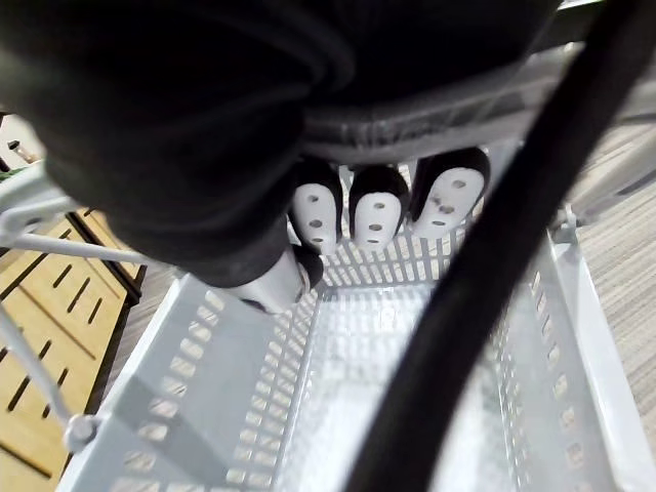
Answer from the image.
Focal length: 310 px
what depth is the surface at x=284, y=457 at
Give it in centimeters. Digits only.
30.8
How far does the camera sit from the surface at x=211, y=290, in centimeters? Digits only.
24.7
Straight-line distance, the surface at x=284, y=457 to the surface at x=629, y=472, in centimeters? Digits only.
28.0
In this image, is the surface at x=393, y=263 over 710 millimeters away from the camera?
no
